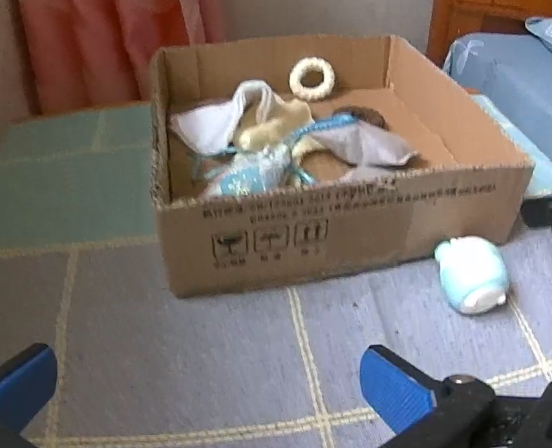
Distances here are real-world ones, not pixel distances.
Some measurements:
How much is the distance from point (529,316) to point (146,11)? 0.664 metres
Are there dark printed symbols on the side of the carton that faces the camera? Yes, dark symbols are printed on that side.
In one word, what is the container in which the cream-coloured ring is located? Box
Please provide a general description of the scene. An open cardboard box holding several fabric items and a pale ring rests on a grey and green cloth patterned with light lines. A rounded pale blue and white object lies outside the box, on the right. Parts of a black and blue gripper are visible at the lower edge, and a reddish curtain-like fabric hangs in the background.
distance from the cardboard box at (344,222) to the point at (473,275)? 0.089 metres
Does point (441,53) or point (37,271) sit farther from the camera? point (441,53)
